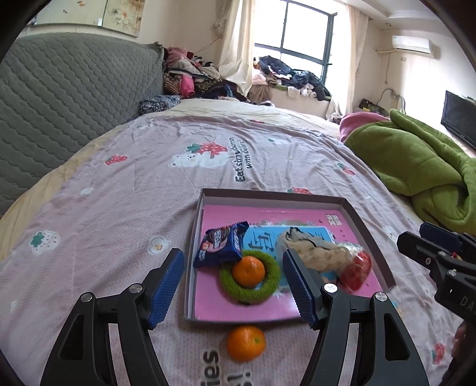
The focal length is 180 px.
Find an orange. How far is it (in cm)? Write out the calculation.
Pixel: (248, 271)
Opposite edges: (236, 283), (261, 261)
Size in the image = sqrt((261 - 236)^2 + (283 - 261)^2) = 33 px
Actual size: about 3.8 cm
Distance from the camera = focal length * actual size / size in the image = 180 * 3.8 / 33 = 20.7 cm
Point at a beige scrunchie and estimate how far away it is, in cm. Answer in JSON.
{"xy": [315, 252], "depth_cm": 19.9}
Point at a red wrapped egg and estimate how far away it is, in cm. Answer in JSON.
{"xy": [355, 269], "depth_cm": 19.1}
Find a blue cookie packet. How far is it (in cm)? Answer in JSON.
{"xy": [222, 245], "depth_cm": 21.3}
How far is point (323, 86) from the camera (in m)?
2.25
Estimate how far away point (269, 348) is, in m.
0.15
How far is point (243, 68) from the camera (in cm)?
183.0
